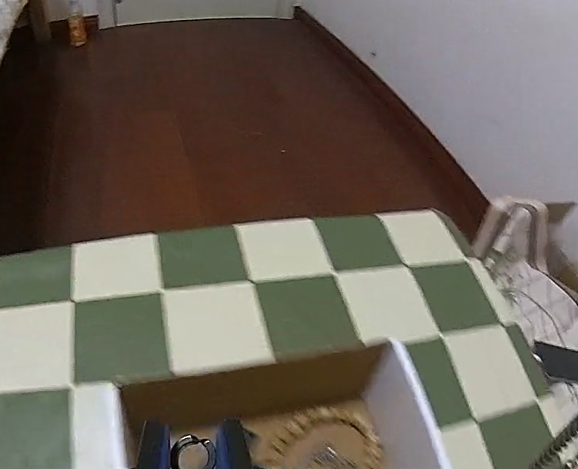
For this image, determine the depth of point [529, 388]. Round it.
35 cm
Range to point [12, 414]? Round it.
26 cm
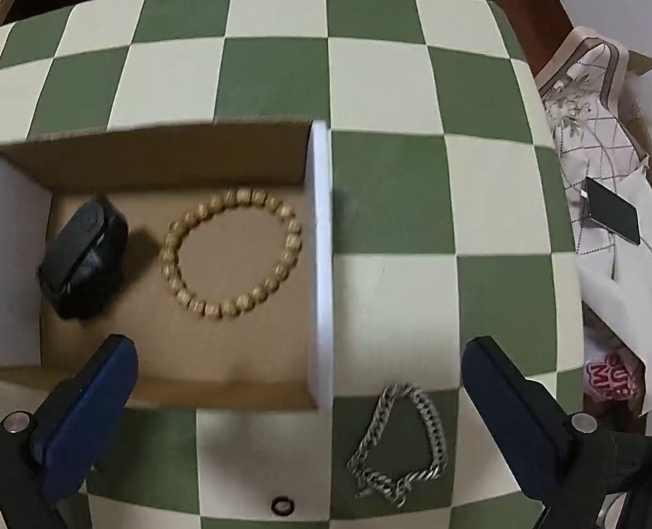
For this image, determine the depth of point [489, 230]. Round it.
23 cm
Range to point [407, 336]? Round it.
21 cm
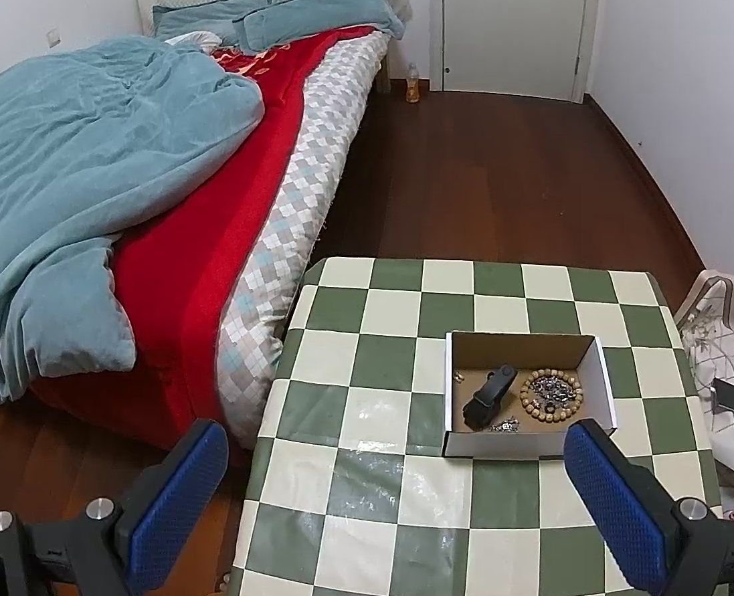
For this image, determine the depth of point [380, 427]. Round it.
43 cm
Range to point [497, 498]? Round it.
37 cm
